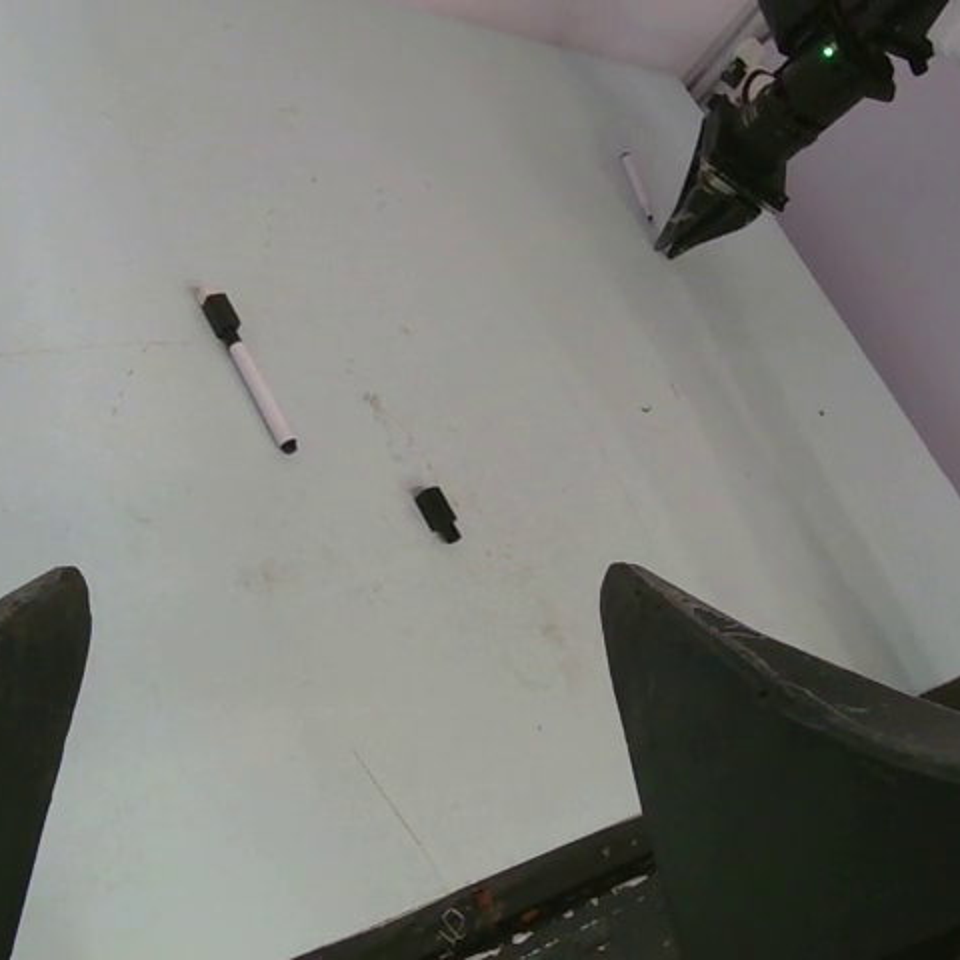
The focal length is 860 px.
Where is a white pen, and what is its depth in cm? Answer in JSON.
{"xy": [215, 305], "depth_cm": 49.1}
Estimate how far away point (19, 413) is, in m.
0.415
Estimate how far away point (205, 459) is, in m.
0.449
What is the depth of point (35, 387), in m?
0.426
